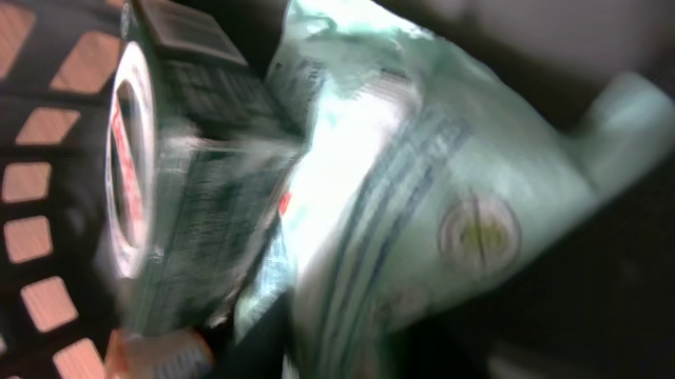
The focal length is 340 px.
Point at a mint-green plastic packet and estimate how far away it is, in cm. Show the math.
Pixel: (444, 184)
Endpoints: (290, 190), (637, 179)
Size in the image = √((637 - 290)² + (190 - 179)²) = 347 px
Real size ≈ 6.9 cm
Depth = focal length · real size / size in the image = 340 · 6.9 / 347 = 6.8 cm
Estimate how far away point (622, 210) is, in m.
0.070
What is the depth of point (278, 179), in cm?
6.7
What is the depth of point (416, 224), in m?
0.063
